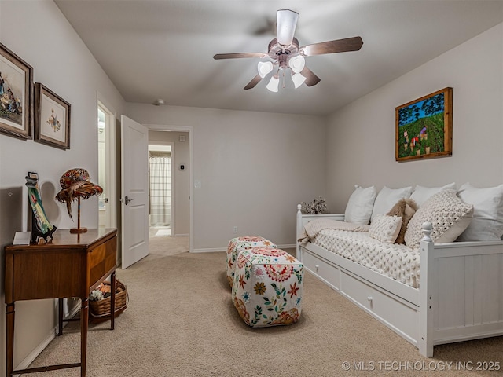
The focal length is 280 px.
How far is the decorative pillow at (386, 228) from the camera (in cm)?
251.8
